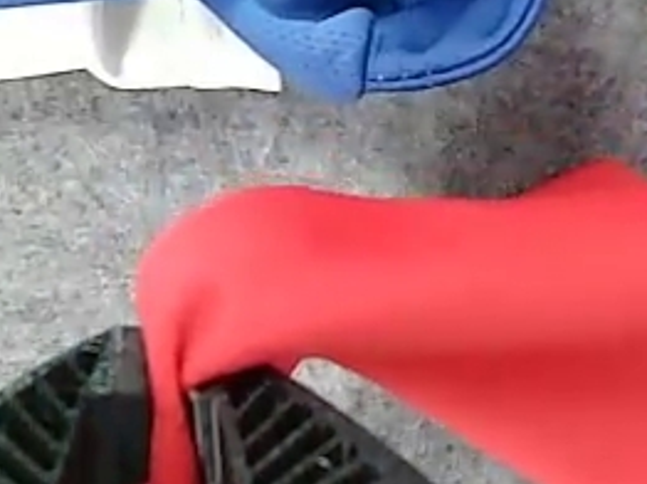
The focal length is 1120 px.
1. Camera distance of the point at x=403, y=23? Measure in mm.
Estimated at 161 mm.
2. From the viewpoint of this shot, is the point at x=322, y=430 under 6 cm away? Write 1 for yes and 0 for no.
0
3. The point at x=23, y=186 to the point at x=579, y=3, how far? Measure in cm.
Around 10.7 cm, point to point.
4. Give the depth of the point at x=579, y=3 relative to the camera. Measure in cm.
20.0 cm from the camera.
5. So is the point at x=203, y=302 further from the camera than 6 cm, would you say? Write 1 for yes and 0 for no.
1
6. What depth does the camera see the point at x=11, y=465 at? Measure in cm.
The point at x=11, y=465 sits about 10.4 cm away.
